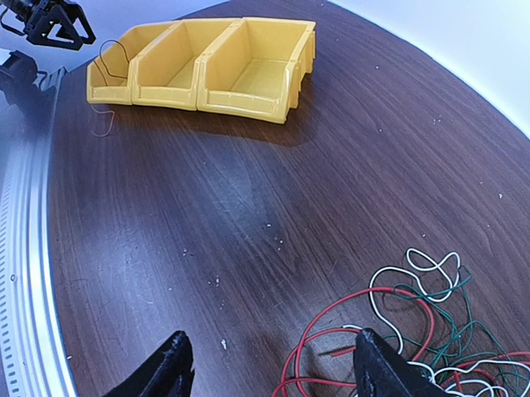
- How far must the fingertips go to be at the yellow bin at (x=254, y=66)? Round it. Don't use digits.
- forty-three centimetres
